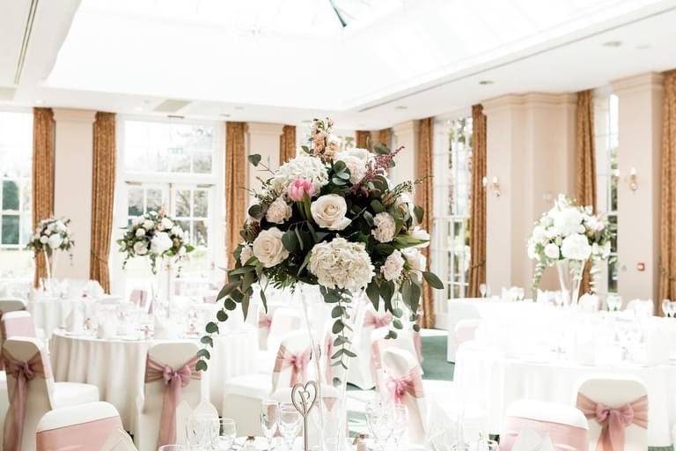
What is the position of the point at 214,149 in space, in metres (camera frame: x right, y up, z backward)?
(-2.36, 1.45, -14.23)

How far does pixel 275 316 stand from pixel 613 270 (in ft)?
17.6

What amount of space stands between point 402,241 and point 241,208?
11.8 metres

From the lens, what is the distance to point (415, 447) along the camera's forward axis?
3049 mm

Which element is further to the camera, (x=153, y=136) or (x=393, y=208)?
(x=153, y=136)

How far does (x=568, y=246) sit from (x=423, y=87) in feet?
15.7

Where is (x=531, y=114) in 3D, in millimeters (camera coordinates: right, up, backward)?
(2830, 1631, -10922)

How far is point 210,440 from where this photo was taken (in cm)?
272

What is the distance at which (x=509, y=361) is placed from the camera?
5.32m

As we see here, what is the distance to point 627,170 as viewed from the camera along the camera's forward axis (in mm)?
9727

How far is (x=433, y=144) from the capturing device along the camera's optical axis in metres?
13.4

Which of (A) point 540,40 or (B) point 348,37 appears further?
(B) point 348,37

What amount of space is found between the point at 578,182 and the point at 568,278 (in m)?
1.40

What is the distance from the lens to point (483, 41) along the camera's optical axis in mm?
9555

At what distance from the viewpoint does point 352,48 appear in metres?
11.8

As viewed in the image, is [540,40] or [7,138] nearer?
[540,40]

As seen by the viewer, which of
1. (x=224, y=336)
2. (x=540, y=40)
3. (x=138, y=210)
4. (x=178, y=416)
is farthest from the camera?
(x=138, y=210)

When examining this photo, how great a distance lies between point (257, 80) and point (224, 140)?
2194 mm

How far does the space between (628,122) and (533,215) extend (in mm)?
2011

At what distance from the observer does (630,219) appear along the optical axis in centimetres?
968

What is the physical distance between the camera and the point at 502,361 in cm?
532

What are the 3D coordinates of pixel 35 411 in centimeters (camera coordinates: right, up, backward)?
(-205, -126, -507)

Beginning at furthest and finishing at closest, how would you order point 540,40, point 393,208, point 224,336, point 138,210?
1. point 138,210
2. point 540,40
3. point 224,336
4. point 393,208
